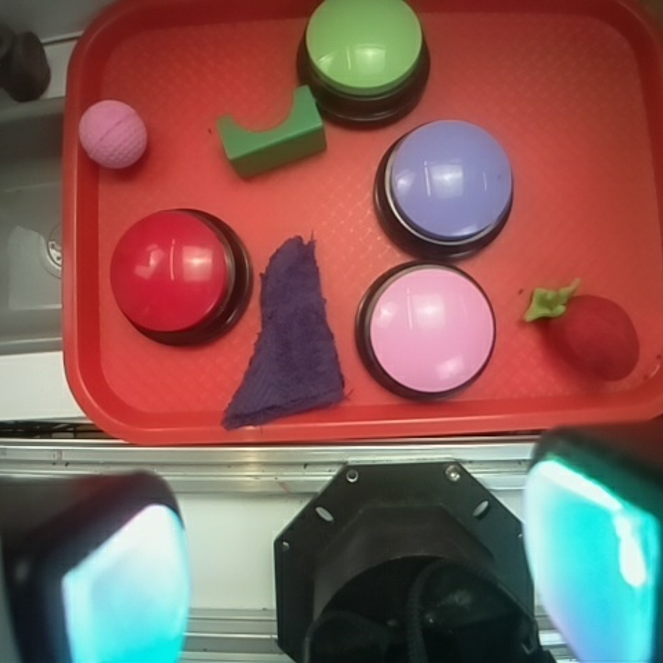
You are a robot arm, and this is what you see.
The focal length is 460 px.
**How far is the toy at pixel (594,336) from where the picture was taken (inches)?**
Approx. 10.2 inches.

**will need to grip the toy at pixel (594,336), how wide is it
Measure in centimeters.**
Approx. 4.3 centimeters.

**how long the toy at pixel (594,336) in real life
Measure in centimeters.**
Approx. 6.9 centimeters.

